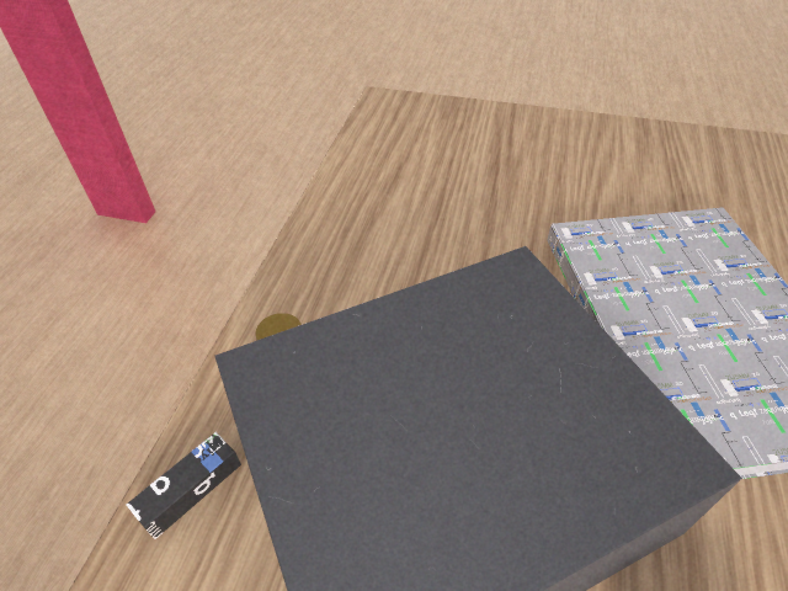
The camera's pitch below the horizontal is 48°.
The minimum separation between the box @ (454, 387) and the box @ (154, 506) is 0.9 cm.
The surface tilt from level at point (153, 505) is 0°.
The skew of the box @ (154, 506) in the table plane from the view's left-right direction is 48°.
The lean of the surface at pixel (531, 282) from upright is 90°.
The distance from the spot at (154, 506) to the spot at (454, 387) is 18.9 cm.
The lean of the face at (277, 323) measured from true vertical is 90°.
